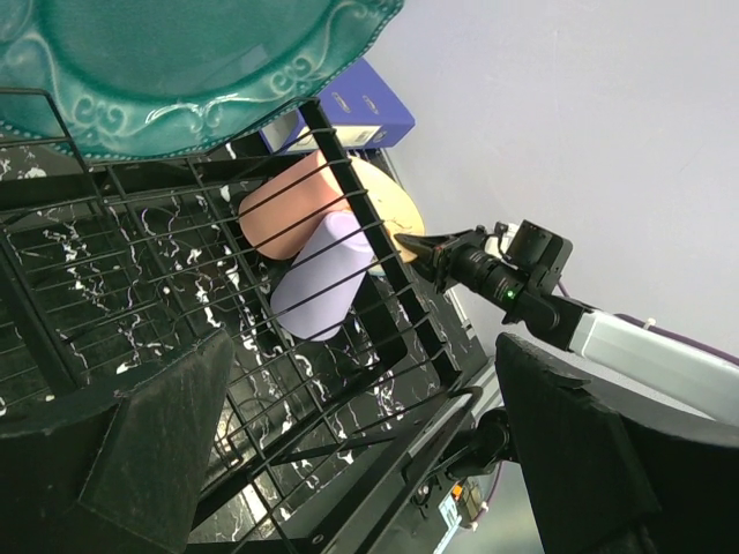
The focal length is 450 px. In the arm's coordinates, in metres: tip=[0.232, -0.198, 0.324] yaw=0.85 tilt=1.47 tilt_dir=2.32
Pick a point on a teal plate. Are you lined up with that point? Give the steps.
Teal plate: at (150, 80)
Spot straight below the gripper: (76, 461)
Error right in the image ~ -0.079 m (as if seen from straight overhead; perspective puts the point's pixel right of the landing spot)
Error up in the image ~ 0.137 m
Image right, in the arm's axes = (cos(yaw), sin(yaw)) = (cos(0.85), sin(0.85)) = (0.660, 0.751)
Image up, in the arm's axes = (-sin(yaw), cos(yaw)) = (-0.751, 0.660)
Move = error right * image right + error up * image up = -0.079 * (0.660, 0.751) + 0.137 * (-0.751, 0.660) = (-0.155, 0.031) m
Target = tip + move = (0.232, -0.198) + (-0.155, 0.031) = (0.077, -0.167) m
Distance to move = sqrt((-0.155)**2 + 0.031**2) = 0.158 m
Lined up (within 0.02 m)? 0.158 >= 0.02, so no
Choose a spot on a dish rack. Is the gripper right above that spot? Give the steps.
Dish rack: at (127, 259)
Spot straight below the gripper: (76, 461)
Error right in the image ~ -0.015 m (as if seen from straight overhead; perspective puts the point's pixel right of the landing spot)
Error up in the image ~ 0.179 m
Image right, in the arm's axes = (cos(yaw), sin(yaw)) = (cos(0.85), sin(0.85)) = (0.660, 0.751)
Image up, in the arm's axes = (-sin(yaw), cos(yaw)) = (-0.751, 0.660)
Move = error right * image right + error up * image up = -0.015 * (0.660, 0.751) + 0.179 * (-0.751, 0.660) = (-0.144, 0.107) m
Target = tip + move = (0.232, -0.198) + (-0.144, 0.107) = (0.088, -0.091) m
Distance to move = sqrt((-0.144)**2 + 0.107**2) = 0.179 m
Lined up (within 0.02 m)? 0.179 >= 0.02, so no
